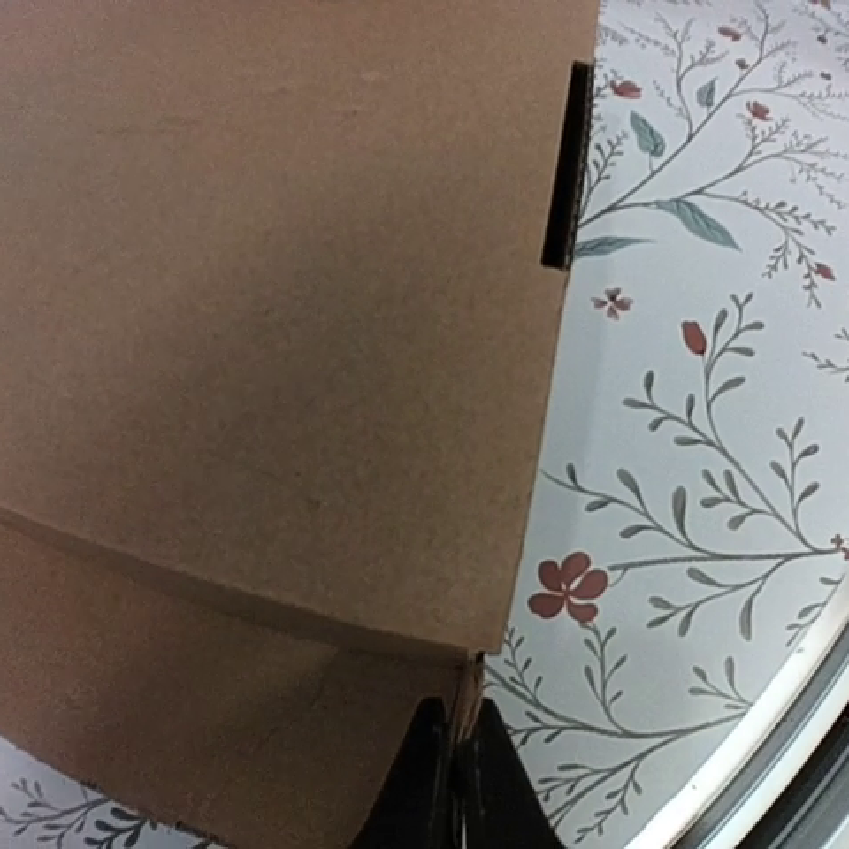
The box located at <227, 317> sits 82mm from the gripper's fingertips.
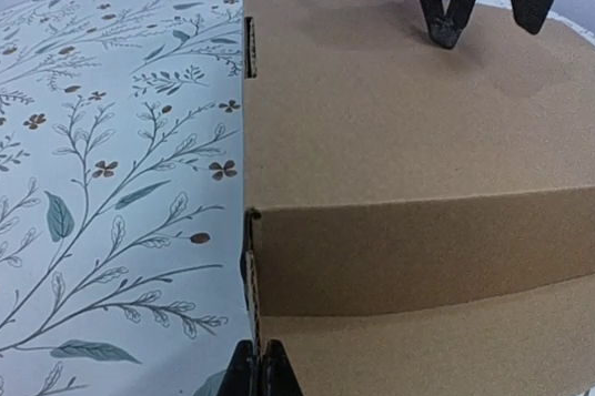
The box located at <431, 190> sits 65mm from the gripper's fingertips.
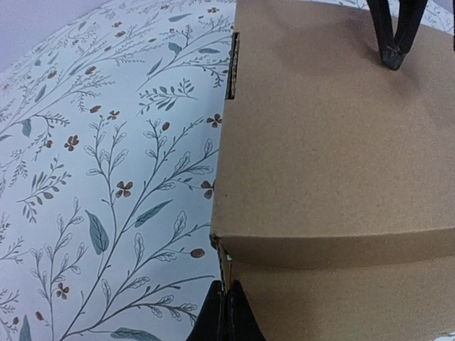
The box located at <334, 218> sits 53mm from the gripper's fingertips.
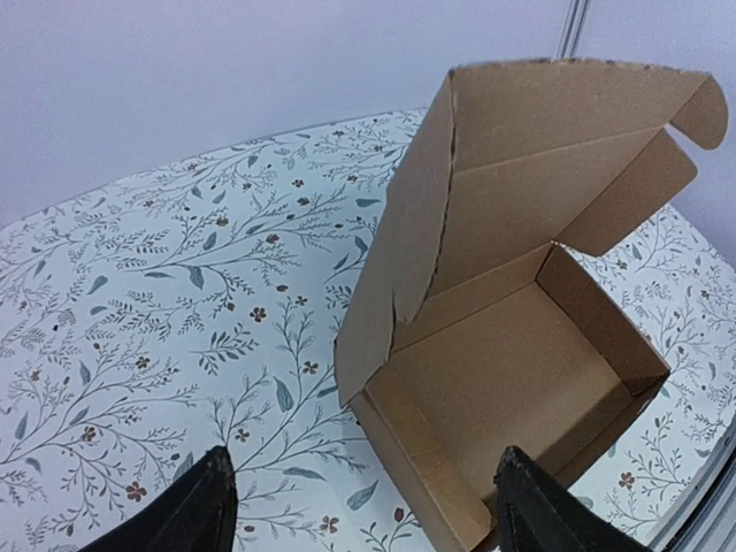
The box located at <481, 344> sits 300mm from the gripper's fingertips.
